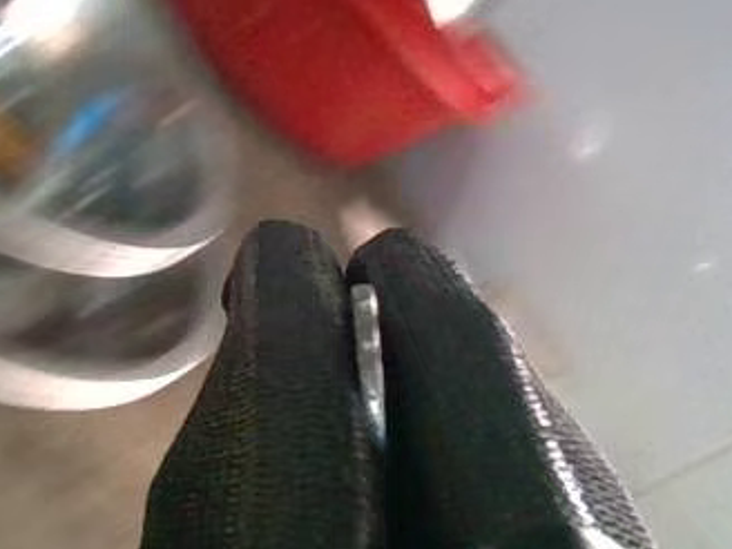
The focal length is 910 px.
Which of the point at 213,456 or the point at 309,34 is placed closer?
the point at 213,456

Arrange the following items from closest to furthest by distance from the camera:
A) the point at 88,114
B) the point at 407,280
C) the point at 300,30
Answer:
1. the point at 407,280
2. the point at 88,114
3. the point at 300,30

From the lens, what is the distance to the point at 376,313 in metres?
0.082

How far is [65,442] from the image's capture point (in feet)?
0.635

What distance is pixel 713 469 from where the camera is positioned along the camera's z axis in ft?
1.810

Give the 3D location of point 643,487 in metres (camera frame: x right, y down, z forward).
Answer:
(0.159, 0.122, 0.564)

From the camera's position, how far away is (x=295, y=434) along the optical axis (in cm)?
6.5

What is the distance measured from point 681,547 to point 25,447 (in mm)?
458

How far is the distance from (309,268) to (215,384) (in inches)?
0.72

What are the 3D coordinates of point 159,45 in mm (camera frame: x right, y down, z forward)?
(-56, -62, 237)

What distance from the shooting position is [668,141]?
0.591 m

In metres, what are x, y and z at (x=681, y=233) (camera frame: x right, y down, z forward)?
(0.191, -0.027, 0.580)

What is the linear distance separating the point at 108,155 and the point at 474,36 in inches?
11.21

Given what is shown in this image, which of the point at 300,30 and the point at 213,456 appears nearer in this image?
the point at 213,456

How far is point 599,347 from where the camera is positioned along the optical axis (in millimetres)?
588

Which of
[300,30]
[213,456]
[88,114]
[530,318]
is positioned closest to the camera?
[213,456]

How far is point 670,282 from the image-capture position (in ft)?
1.896

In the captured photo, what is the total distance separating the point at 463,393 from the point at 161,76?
0.185 metres

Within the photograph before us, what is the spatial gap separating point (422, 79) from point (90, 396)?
1.084ft

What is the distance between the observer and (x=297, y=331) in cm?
7.5

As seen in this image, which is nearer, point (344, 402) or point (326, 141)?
point (344, 402)

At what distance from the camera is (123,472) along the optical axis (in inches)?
8.08

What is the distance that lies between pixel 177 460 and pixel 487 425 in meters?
0.022
